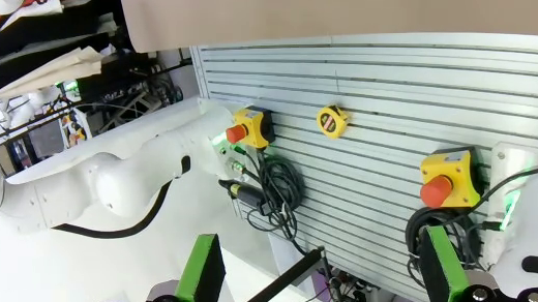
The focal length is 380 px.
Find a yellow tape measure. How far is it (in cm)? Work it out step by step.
Location: (332, 119)
Edge pixels: (321, 109), (343, 131)
Apparent size = √((343 - 321)² + (131 - 109)²) = 31 px
Physical size ≈ 6.0 cm
Distance from the camera = focal length · physical size / apparent size = 380 · 6.0 / 31 = 73.5 cm
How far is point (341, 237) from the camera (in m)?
0.869
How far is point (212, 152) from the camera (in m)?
0.908
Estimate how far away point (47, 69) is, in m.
1.417
